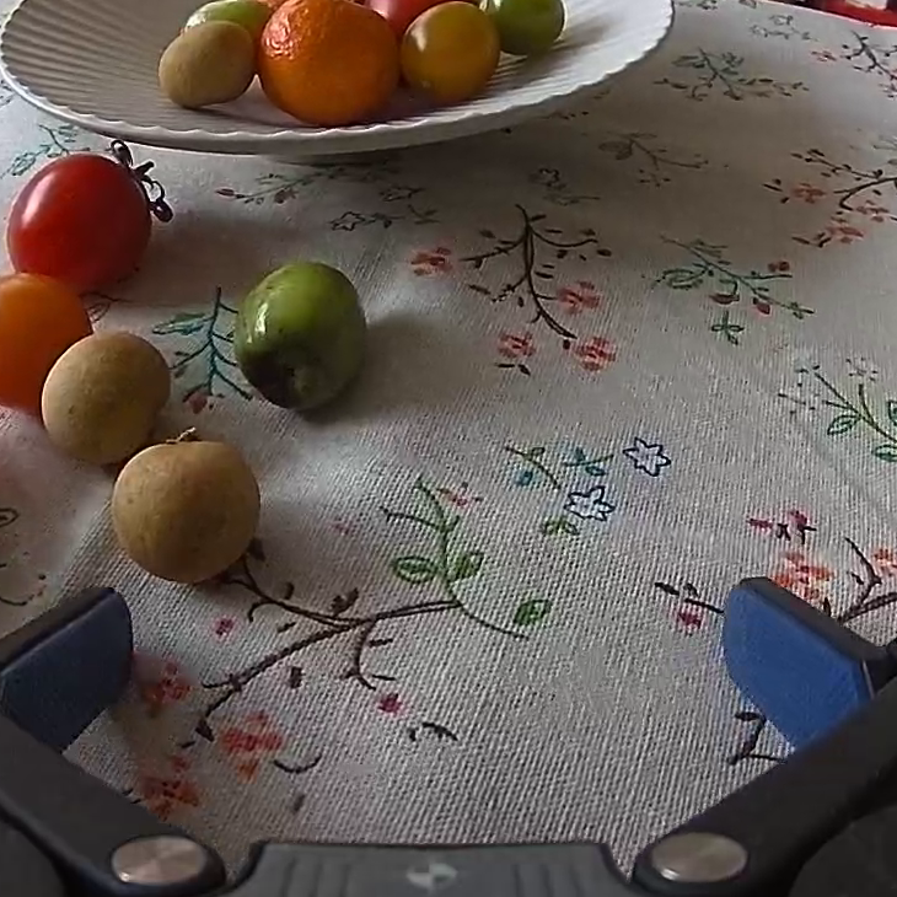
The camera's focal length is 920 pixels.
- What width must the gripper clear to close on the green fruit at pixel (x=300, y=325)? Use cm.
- 2.6 centimetres.
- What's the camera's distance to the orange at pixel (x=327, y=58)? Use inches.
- 9.3 inches.
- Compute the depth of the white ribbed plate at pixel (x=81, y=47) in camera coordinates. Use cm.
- 25.9 centimetres.
